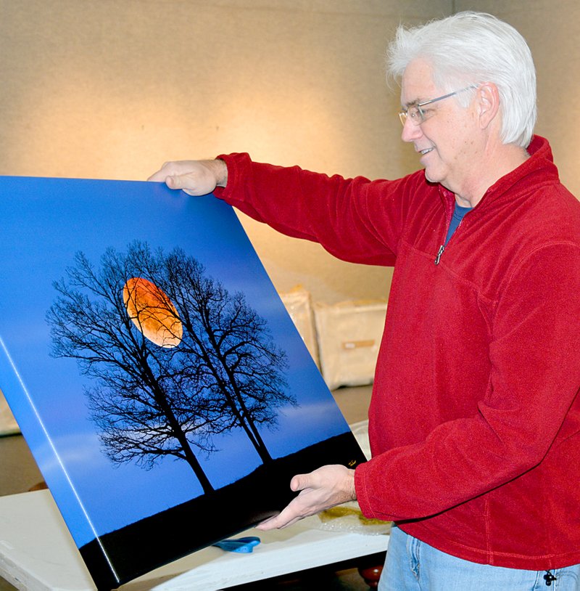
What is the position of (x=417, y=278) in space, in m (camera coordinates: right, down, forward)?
(0.21, -0.03, 1.28)

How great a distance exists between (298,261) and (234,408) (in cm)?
431

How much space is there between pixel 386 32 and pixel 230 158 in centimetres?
457

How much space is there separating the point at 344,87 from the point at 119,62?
166cm

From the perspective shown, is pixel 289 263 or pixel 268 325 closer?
pixel 268 325

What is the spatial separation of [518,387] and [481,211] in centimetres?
30

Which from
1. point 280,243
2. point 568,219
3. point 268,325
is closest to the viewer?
point 568,219

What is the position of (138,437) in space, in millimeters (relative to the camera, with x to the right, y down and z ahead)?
(-224, 209, 1143)

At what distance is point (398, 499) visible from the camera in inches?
45.1

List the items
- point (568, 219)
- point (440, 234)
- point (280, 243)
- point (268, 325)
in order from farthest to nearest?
point (280, 243) → point (268, 325) → point (440, 234) → point (568, 219)

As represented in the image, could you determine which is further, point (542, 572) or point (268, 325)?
point (268, 325)

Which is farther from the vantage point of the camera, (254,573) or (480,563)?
(254,573)

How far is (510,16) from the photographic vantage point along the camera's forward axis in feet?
17.5

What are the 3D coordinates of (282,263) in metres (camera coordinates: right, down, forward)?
(-0.05, -0.23, 5.57)

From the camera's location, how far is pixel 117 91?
489cm

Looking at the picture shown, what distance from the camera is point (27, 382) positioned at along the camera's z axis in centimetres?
103

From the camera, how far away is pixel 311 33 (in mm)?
5461

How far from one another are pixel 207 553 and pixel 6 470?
2648 millimetres

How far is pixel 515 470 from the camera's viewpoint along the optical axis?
1.09 m

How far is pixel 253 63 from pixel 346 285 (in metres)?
1.74

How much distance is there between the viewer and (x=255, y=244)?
5.43 meters

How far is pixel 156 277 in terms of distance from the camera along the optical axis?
134cm

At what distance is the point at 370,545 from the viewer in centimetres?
168
